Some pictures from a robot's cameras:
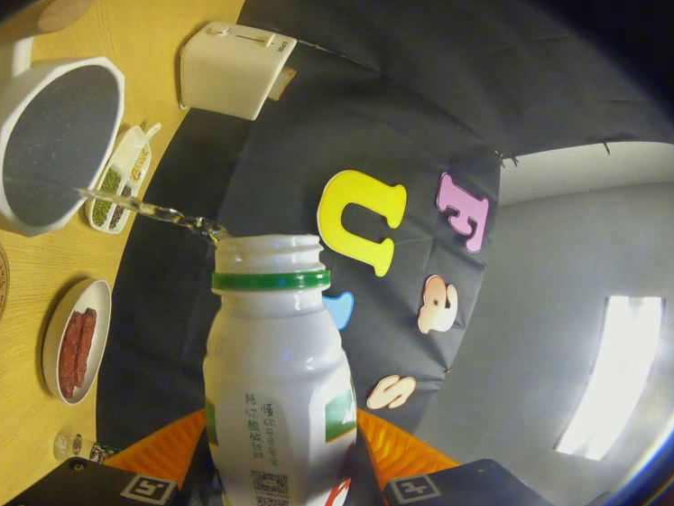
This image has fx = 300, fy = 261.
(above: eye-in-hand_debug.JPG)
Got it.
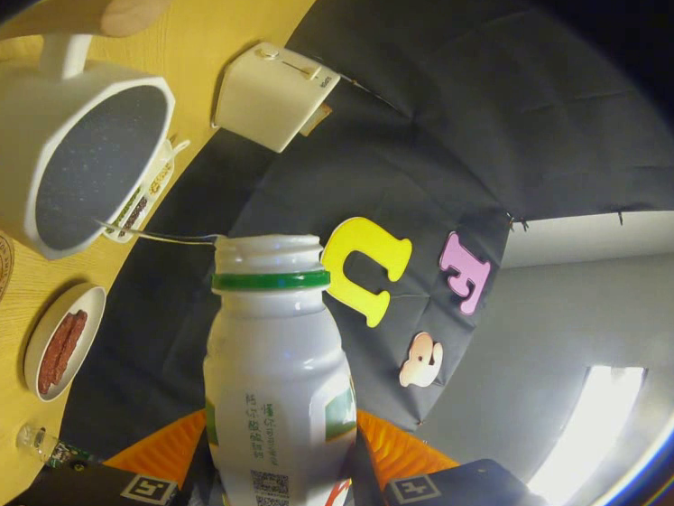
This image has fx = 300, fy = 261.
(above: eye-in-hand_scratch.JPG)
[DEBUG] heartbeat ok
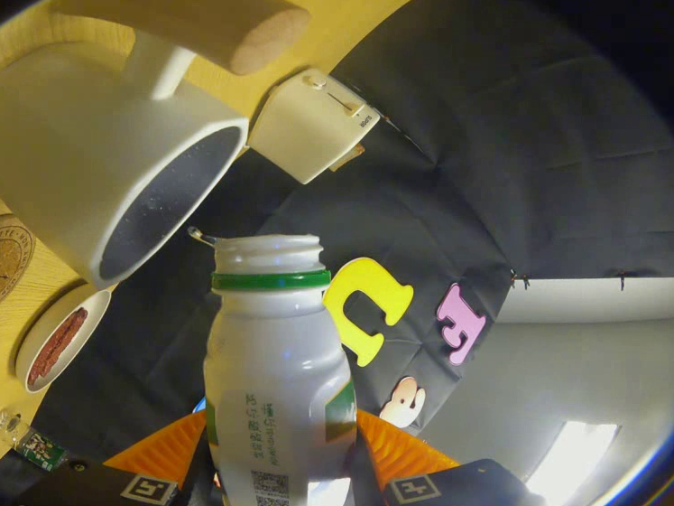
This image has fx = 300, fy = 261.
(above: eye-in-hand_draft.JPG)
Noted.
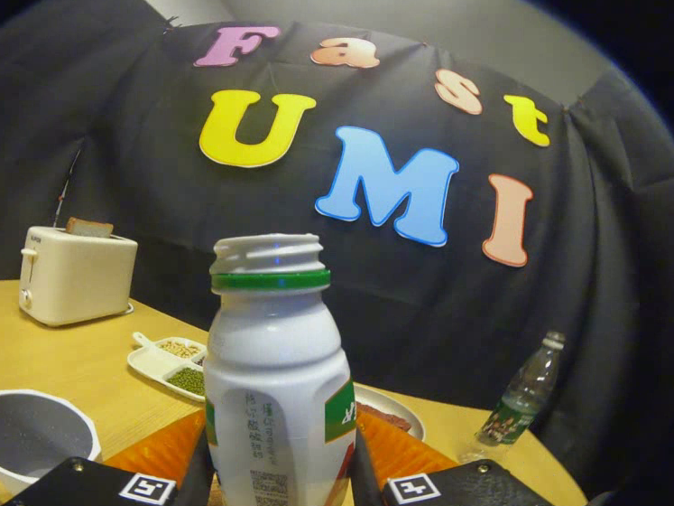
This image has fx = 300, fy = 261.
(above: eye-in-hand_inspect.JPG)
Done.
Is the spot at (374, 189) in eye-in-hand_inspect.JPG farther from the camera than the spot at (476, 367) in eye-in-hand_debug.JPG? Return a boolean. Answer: false
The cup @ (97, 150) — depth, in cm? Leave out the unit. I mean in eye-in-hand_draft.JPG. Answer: 4.6
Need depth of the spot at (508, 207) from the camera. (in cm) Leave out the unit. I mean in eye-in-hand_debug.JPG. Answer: 185.1
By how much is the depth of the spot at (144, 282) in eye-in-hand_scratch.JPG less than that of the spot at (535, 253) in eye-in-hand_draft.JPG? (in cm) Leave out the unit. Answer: 62.9
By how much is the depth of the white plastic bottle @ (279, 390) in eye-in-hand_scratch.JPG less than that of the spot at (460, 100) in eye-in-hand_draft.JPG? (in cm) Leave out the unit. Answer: 67.3
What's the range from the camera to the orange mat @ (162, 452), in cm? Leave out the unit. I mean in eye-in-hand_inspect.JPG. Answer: 7.1
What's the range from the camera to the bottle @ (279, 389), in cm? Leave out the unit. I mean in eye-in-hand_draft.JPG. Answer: 8.0
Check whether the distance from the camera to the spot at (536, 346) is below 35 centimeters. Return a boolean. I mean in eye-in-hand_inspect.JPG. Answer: false
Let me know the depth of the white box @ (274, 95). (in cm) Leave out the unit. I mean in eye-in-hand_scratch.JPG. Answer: 40.4
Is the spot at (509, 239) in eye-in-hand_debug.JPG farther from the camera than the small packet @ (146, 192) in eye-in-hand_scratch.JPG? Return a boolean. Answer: true
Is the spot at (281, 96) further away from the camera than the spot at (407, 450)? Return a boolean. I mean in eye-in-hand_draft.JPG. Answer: true
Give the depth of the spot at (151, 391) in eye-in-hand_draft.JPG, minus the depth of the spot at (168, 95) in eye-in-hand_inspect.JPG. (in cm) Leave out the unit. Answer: -22.9
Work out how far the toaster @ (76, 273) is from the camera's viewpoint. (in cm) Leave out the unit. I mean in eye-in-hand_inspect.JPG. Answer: 35.3
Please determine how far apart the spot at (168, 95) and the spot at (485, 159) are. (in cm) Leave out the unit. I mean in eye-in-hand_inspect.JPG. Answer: 105.3
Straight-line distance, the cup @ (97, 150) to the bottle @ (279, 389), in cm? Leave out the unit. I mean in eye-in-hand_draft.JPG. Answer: 9.0
